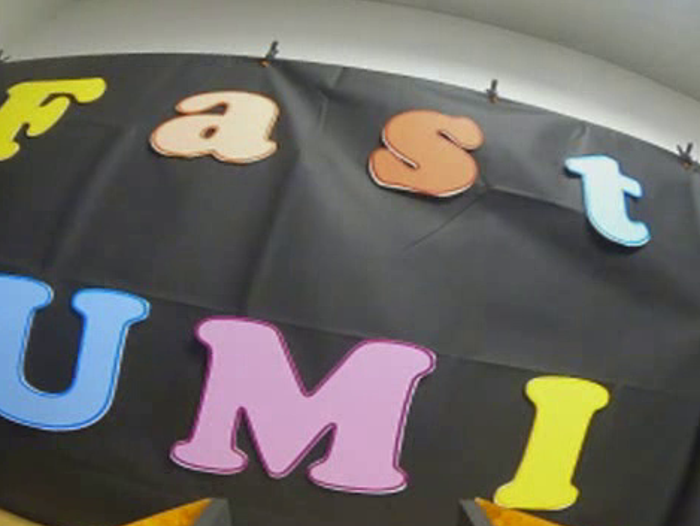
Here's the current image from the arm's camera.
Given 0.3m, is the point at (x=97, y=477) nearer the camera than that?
no
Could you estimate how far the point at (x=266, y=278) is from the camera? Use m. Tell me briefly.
The point at (x=266, y=278) appears at a camera distance of 0.693m.
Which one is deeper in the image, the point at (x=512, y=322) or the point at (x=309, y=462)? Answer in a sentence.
Of the point at (x=309, y=462) and the point at (x=512, y=322), the camera is farther from the point at (x=512, y=322).
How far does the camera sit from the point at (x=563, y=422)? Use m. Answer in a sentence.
The point at (x=563, y=422) has a depth from the camera of 0.674m.
